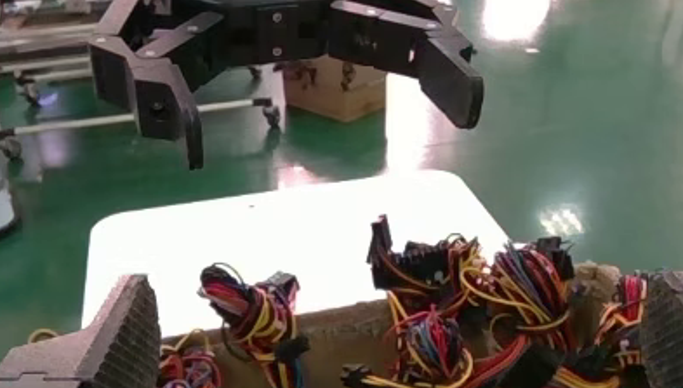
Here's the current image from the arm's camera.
the spot at 324,82 distance to camera (metres) ... 3.31
the spot at 643,32 camera distance (metres) ... 4.20
the spot at 350,120 depth from viewpoint (metres) ... 3.33
the spot at 529,75 depth (from camera) (metres) ... 3.72
the spot at 271,284 camera range (metres) ... 0.48
the spot at 82,277 camera distance (metres) ... 2.36
depth of the spot at 633,124 (metres) ... 3.21
